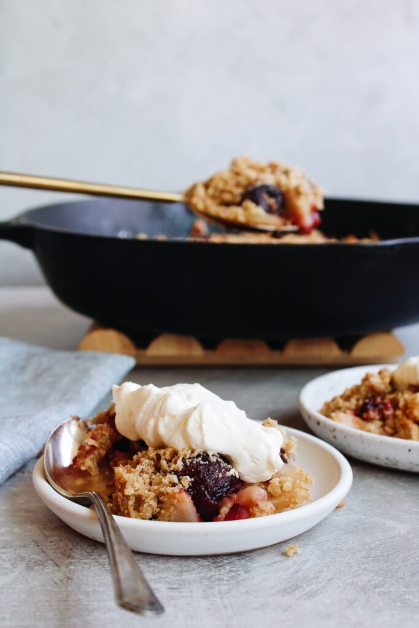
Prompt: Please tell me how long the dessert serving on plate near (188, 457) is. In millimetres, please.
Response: Roughly 107 millimetres.

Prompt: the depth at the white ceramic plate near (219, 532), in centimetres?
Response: Roughly 49.4 centimetres.

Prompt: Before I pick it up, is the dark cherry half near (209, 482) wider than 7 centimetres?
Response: No.

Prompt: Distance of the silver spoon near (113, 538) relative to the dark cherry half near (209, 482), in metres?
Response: Roughly 0.060 metres.

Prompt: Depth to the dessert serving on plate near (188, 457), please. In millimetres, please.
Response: Roughly 521 millimetres.

